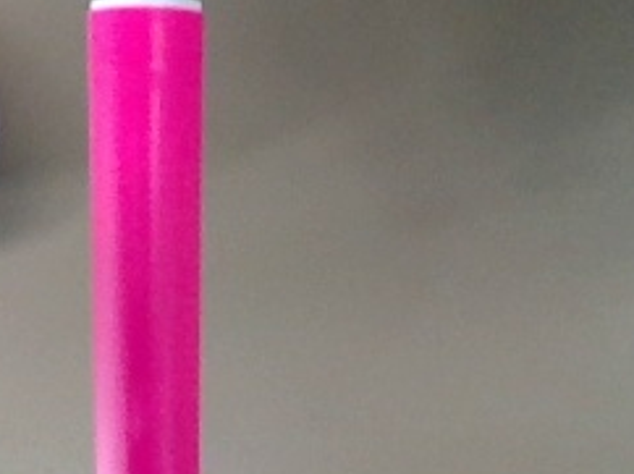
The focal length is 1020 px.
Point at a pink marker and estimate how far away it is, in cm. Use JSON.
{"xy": [145, 27], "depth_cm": 12.3}
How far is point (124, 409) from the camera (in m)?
0.137
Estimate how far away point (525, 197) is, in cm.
29.5
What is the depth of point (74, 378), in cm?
39.7
